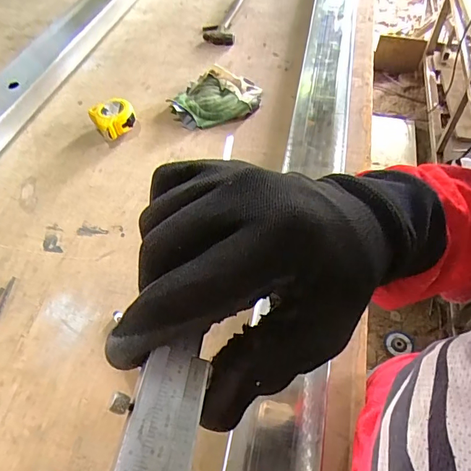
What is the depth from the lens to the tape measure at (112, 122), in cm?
83.3
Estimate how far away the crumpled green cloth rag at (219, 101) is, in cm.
87.7
